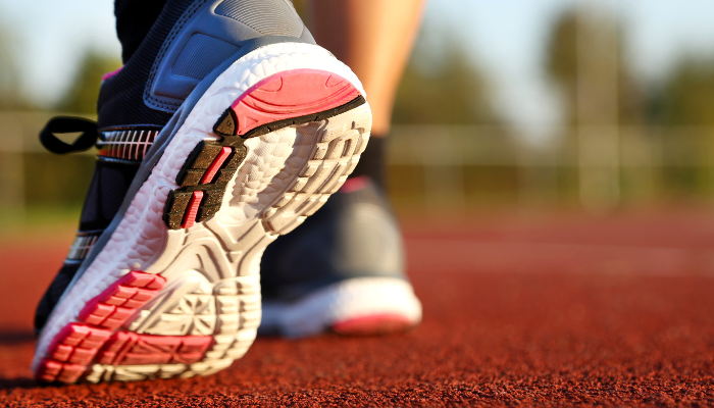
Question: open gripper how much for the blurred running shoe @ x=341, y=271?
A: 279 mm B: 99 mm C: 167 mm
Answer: B

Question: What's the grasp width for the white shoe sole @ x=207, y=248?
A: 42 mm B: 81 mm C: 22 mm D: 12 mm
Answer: B

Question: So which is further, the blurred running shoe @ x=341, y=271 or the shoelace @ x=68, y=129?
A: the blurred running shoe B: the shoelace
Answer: A

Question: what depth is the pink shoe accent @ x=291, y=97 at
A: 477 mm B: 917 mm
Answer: A

